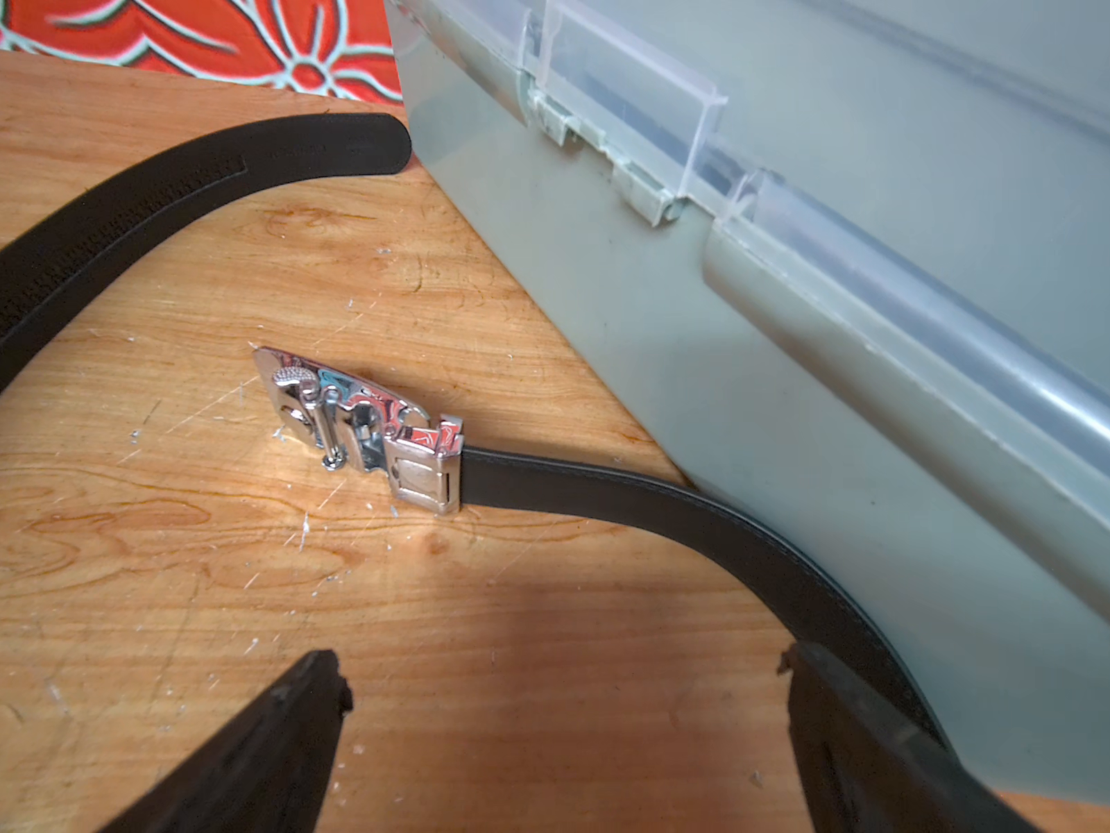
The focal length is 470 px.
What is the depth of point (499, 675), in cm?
15.1
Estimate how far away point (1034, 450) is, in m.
0.09
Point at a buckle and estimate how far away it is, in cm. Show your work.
Pixel: (338, 411)
Endpoints: (268, 392), (458, 470)
Span in the image = √((458 − 268)² + (470 − 392)²) = 205 px
Physical span ≈ 7.6 cm
Depth = focal length × physical span / span in the image = 470 × 7.6 / 205 = 17.4 cm
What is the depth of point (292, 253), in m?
0.25
